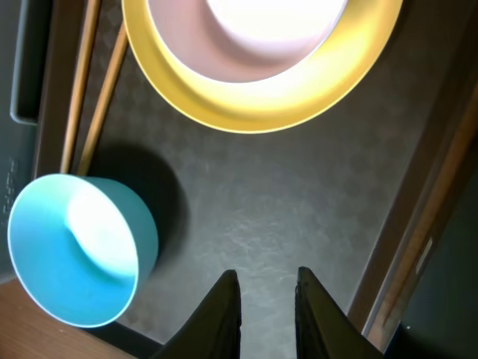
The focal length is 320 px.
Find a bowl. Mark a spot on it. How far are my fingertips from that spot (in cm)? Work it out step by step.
Where the fingertips would meet: at (260, 296), depth ≈ 9.5 cm
Bowl: at (238, 40), depth ≈ 22.3 cm
Ahead = object depth - fingertip depth = 22.3 - 9.5 = 12.8 cm
Right of the fingertips ≈ -1.5 cm
Down from the fingertips ≈ -13.0 cm
Straight-line distance = √(ahead² + right² + down²) = √(12.8² + (-1.5)² + (-13.0)²) = 18.3 cm
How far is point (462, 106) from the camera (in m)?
0.200
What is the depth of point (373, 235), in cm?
22.6
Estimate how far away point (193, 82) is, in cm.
23.5
